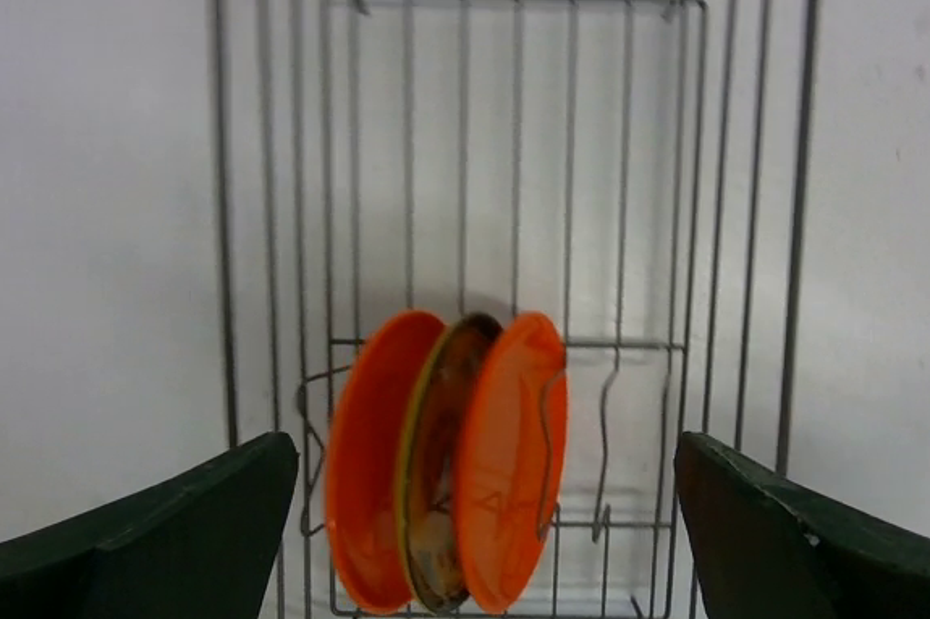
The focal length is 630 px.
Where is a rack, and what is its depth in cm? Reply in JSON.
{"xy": [560, 151], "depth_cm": 37.0}
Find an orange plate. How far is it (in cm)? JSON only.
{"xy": [384, 375], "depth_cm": 26.9}
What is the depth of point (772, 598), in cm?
9.6
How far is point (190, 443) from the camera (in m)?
0.395
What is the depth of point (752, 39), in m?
0.362
